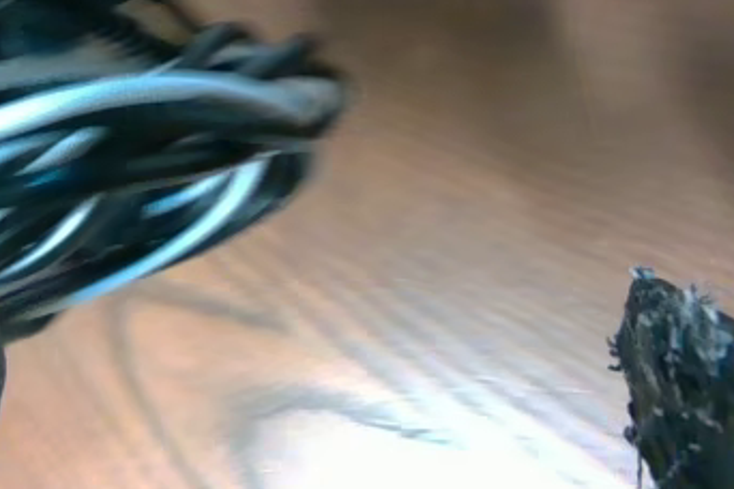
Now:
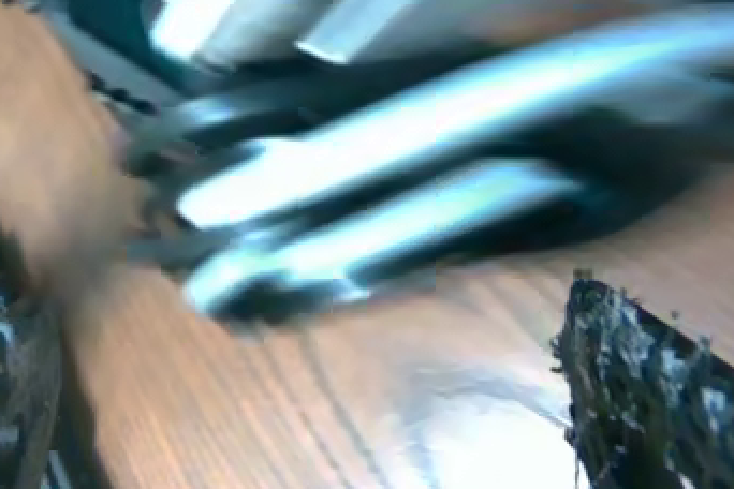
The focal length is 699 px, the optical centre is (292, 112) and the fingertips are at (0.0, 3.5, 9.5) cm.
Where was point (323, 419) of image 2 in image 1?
[158, 465]
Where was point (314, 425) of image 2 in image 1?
[151, 474]
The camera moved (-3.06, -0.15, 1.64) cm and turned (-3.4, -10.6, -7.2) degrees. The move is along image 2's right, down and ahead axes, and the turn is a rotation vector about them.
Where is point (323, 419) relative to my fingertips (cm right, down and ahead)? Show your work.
Match in image 1: (158, 465)
Lens distortion: small
With the camera's turn undone = (158, 465) rotated by (3.4, 10.6, 7.2) degrees = (252, 397)
Disparity in x = 252 − 323 = -71 px
Pixels from centre = 252 − 292 = -40 px
Depth = (focal length × move right − pixels from centre × move ahead) ÷ disparity = (699 × (-3.06) − (-40) × 1.64) ÷ (-71) = (-2138.94 − (-65.6)) ÷ (-71) = -2073.34 ÷ (-71) = 29.2 cm
Right of the camera = (x − centre x) × depth ÷ focal length = (323 − 292) × 29.2 ÷ 699 = 1.3 cm
Down from the camera = (y − centre y) × depth ÷ focal length = (419 − 112) × 29.2 ÷ 699 = 12.8 cm
From the fingertips = (right, down, depth) − fingertips = (1.3, 12.8, 29.2) − (0.0, 3.5, 9.5) = (1.3, 9.3, 19.7) cm
Would closing now pinch that exact spot? no
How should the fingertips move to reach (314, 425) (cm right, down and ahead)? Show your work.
Match in image 1: (151, 474)
Lens distortion: small
With the camera's turn undone = (151, 474) rotated by (3.4, 10.6, 7.2) degrees = (245, 403)
Disparity in x = 245 − 314 = -69 px
Pixels from centre = 245 − 292 = -47 px
Depth = (focal length × move right − pixels from centre × move ahead) ÷ disparity = (699 × (-3.06) − (-47) × 1.64) ÷ (-69) = (-2138.94 − (-77.08)) ÷ (-69) = -2061.86 ÷ (-69) = 29.9 cm
Right of the camera = (x − centre x) × depth ÷ focal length = (314 − 292) × 29.9 ÷ 699 = 0.9 cm
Down from the camera = (y − centre y) × depth ÷ focal length = (425 − 112) × 29.9 ÷ 699 = 13.4 cm
From the fingertips = (right, down, depth) − fingertips = (0.9, 13.4, 29.9) − (0.0, 3.5, 9.5) = (0.9, 9.9, 20.4) cm
Would closing now pinch that exact spot? no
